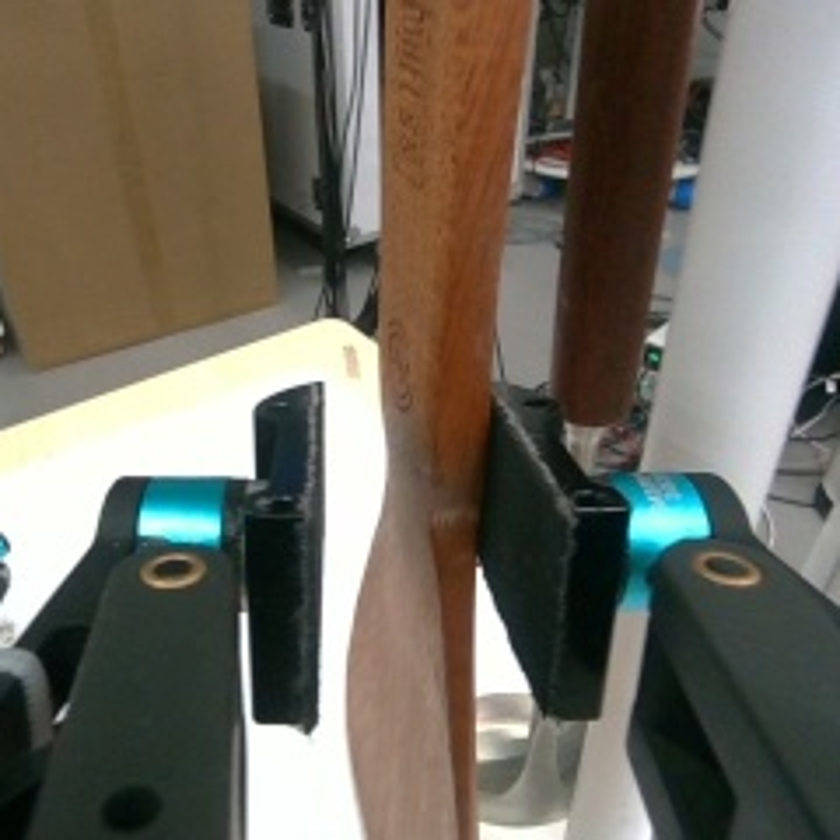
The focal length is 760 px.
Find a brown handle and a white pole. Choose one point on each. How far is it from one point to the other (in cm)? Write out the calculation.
Brown handle: pixel (628, 222), depth ≈ 12.9 cm
White pole: pixel (813, 64), depth ≈ 8.3 cm
Offset across the image ≈ 0.6 cm
Depth offset = 12.9 - 8.3 = 4.6 cm
Distance = √(offset across the image² + depth offset²) = √(0.6² + 4.6²) = 4.6 cm
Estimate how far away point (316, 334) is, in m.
0.85
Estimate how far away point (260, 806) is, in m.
0.40
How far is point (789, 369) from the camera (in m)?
0.10
